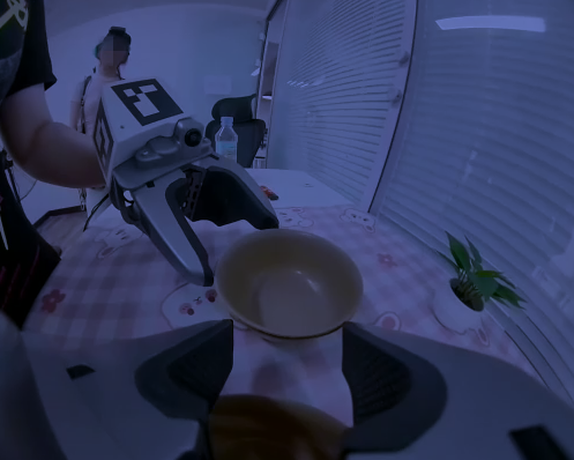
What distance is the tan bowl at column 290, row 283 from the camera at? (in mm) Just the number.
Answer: 174
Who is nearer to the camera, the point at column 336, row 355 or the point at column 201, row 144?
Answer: point at column 336, row 355
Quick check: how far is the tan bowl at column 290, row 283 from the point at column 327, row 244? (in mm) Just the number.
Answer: 56
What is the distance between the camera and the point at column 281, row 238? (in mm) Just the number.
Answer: 181
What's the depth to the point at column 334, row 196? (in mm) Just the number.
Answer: 470
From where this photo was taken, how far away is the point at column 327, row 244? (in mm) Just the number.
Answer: 175
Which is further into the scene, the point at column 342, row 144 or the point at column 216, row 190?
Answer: point at column 342, row 144
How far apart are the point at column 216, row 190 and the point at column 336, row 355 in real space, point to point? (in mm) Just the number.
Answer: 213
